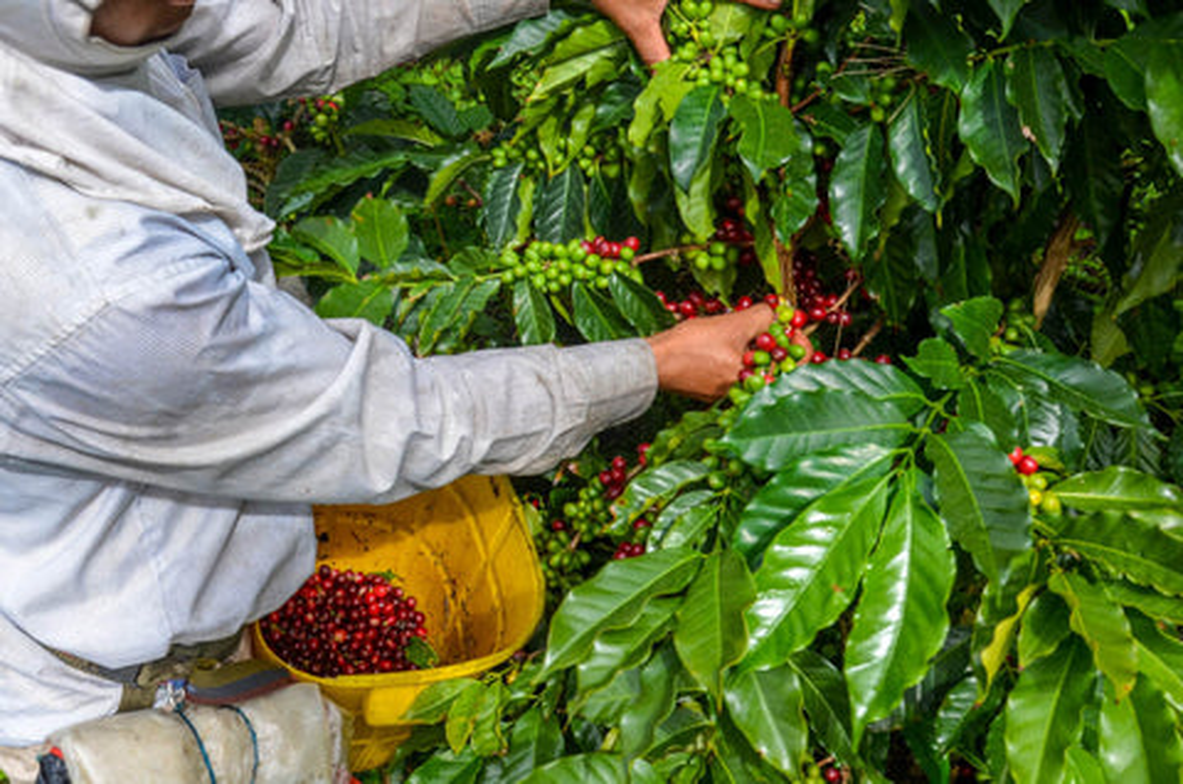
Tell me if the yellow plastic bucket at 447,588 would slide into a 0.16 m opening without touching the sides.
Nope.
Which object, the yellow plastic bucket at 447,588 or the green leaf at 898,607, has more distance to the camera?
yellow plastic bucket
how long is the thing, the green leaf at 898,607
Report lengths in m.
0.18
